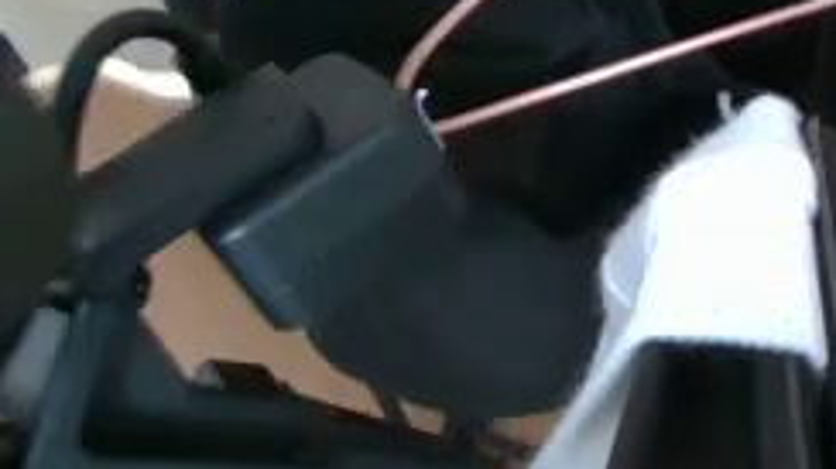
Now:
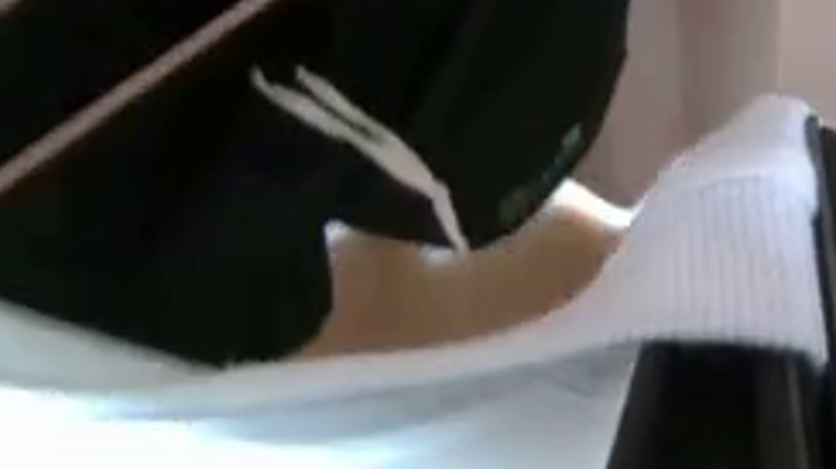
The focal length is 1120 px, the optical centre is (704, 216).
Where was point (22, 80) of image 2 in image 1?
[557, 25]
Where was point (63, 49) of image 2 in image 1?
[597, 10]
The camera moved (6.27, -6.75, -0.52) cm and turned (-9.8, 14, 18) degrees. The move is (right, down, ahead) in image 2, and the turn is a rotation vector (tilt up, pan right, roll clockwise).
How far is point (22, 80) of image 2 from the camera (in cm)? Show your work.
In image 1: (557, 25)
Lens distortion: small
With the camera's turn undone = (557, 25) rotated by (9.8, -14, -18) degrees = (162, -91)
Disparity in y = -91 − 80 = -171 px
Pixels from centre = -91 − 216 = -307 px
Depth = (focal length × move down − pixels from centre × move ahead) / disparity = (1120 × (-6.75) − (-307) × (-0.52)) / (-171) = (-7560 − 159.64) / (-171) = -7719.64 / (-171) = 45.1 cm
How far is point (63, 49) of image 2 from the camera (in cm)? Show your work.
In image 1: (597, 10)
Lens distortion: small
With the camera's turn undone = (597, 10) rotated by (9.8, -14, -18) degrees = (201, -120)
Disparity in y = -120 − 49 = -169 px
Pixels from centre = -120 − 216 = -336 px
Depth = (focal length × move down − pixels from centre × move ahead) / disparity = (1120 × (-6.75) − (-336) × (-0.52)) / (-169) = (-7560 − 174.72) / (-169) = -7734.72 / (-169) = 45.8 cm
